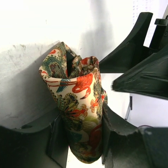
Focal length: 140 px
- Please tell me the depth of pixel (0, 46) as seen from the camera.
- 9.1 cm
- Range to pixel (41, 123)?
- 8.1 cm
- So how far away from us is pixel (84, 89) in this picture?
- 8.1 cm
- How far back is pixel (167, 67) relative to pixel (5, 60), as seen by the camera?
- 6.9 cm
